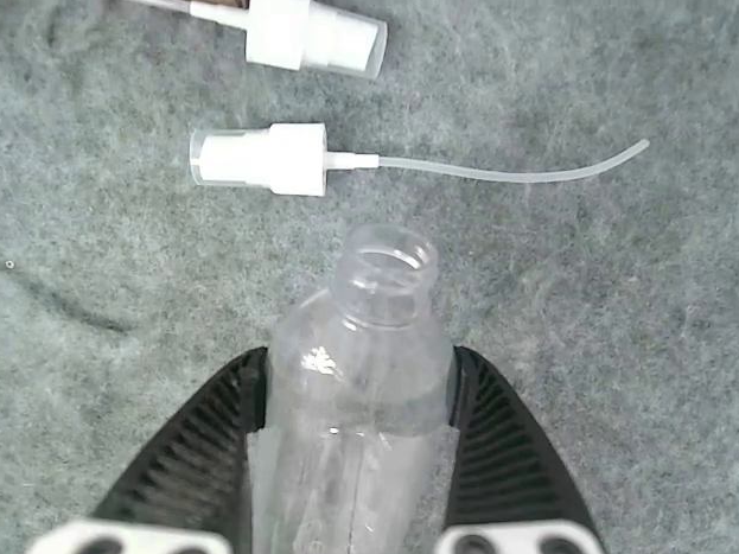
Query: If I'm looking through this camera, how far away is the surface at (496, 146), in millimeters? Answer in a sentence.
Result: From where the picture was taken, the surface at (496, 146) is about 195mm away.
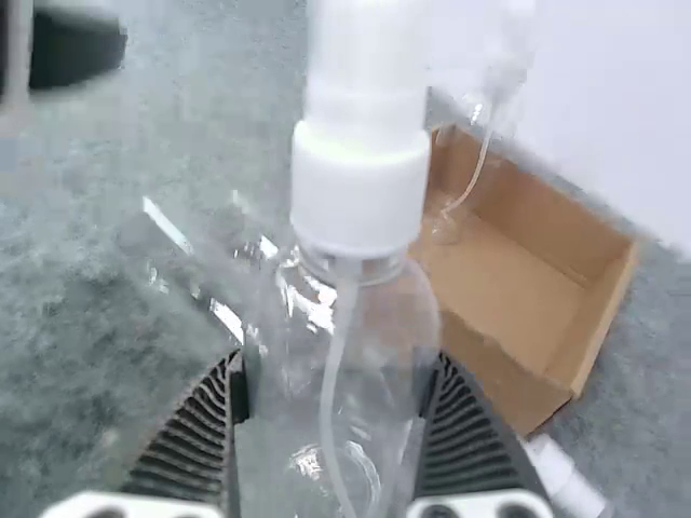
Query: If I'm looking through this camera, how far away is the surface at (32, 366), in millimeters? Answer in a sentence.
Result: From where the picture was taken, the surface at (32, 366) is about 212mm away.
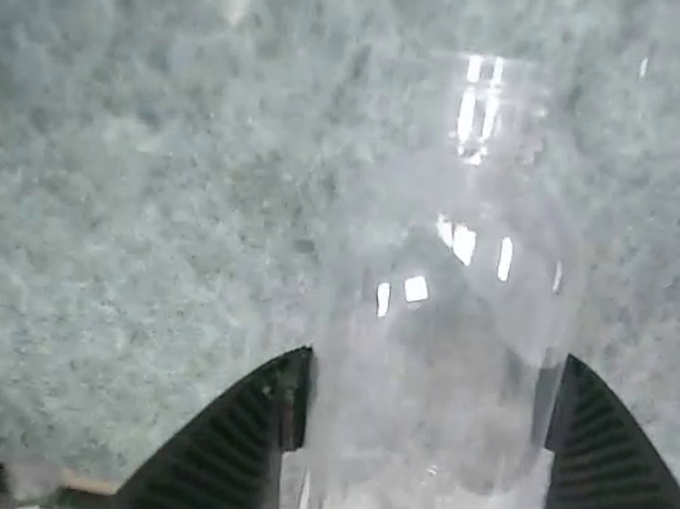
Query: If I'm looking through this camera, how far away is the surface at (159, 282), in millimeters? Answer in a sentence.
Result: From where the picture was taken, the surface at (159, 282) is about 165mm away.
